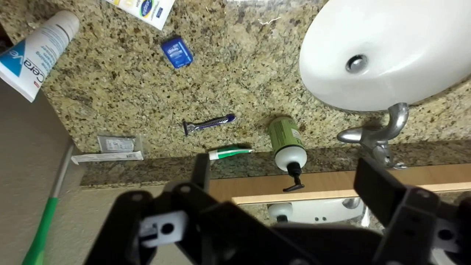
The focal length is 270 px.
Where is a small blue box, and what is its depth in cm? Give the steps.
Position in the image: (179, 55)
Endpoints: (168, 58), (186, 47)
Size in pixels = sqrt((186 - 168)^2 + (58 - 47)^2) = 21 px
Physical size ≈ 4.0 cm
Depth = focal length * physical size / size in pixels = 270 * 4.0 / 21 = 51.4 cm
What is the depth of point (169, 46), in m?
0.49
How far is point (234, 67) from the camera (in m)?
0.55
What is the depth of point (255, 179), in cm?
67.9
